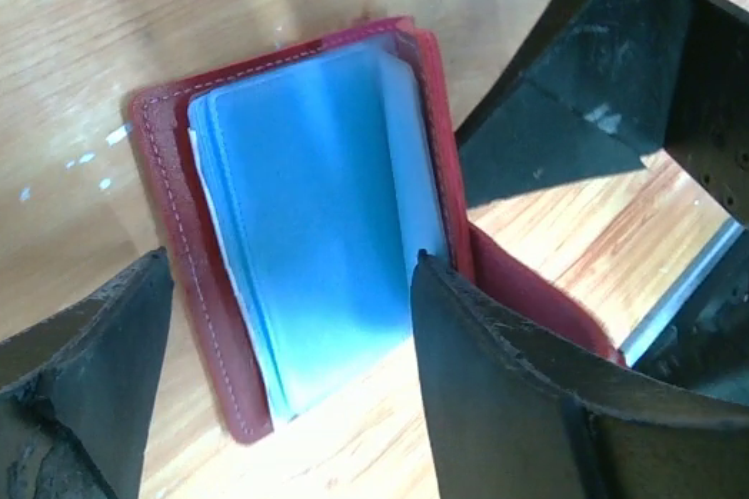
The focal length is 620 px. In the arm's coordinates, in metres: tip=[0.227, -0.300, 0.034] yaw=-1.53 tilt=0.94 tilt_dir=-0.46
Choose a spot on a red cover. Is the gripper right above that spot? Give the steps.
Red cover: pixel (159, 103)
Going straight down, the gripper lands at: (271, 259)
Gap right in the picture ≈ -0.023 m
Gap up in the picture ≈ 0.038 m
Picture right, in the arm's axes = (cos(yaw), sin(yaw)) = (cos(-1.53), sin(-1.53)) = (0.041, -0.999)
Picture up, in the arm's axes = (-sin(yaw), cos(yaw)) = (0.999, 0.041)
Move = gap right × picture right + gap up × picture up = -0.023 × (0.041, -0.999) + 0.038 × (0.999, 0.041) = (0.037, 0.025) m
New position = tip + move = (0.227, -0.300) + (0.037, 0.025) = (0.264, -0.275) m
Length of the move = √(0.037² + 0.025²) = 0.045 m
Lined up (within 0.02 m)? 0.045 ≥ 0.02, so no
